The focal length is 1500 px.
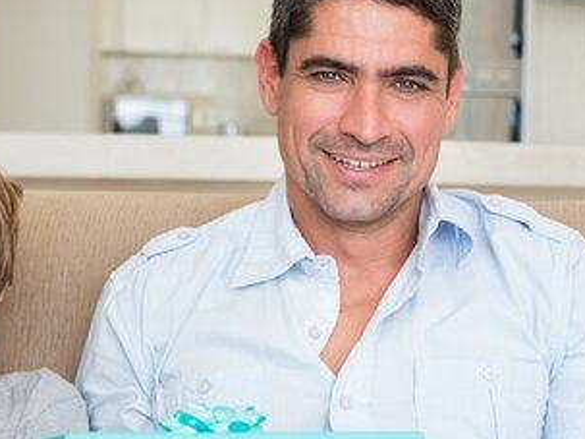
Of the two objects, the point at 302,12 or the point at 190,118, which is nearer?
the point at 302,12

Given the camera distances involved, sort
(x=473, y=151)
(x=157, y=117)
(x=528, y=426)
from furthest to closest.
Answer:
(x=157, y=117) → (x=473, y=151) → (x=528, y=426)

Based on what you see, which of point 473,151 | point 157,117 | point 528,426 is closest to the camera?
point 528,426

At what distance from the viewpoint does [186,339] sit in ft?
5.55

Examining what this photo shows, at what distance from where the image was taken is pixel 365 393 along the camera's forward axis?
161 cm

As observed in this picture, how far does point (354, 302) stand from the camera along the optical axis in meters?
1.72

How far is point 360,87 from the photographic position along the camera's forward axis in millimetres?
1650

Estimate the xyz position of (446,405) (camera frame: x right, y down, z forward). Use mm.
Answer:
(167, 201, 1611)

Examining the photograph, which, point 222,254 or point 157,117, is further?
point 157,117

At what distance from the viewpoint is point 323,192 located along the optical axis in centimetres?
168

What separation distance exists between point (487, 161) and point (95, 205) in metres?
1.98

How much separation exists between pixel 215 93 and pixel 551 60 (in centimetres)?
158

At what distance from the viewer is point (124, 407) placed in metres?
1.66

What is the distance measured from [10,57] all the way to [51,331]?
4.42 metres

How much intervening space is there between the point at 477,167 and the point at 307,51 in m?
2.10

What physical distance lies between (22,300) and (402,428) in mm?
517

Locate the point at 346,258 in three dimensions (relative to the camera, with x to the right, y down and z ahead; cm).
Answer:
(6, 5, 175)

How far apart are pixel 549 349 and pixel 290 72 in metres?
0.43

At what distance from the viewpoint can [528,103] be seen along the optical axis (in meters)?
5.98

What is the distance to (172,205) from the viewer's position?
1.92 meters

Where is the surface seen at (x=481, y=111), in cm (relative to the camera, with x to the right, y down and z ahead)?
(76, -43, 599)

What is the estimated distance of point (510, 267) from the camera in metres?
1.69

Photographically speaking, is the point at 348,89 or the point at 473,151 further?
the point at 473,151
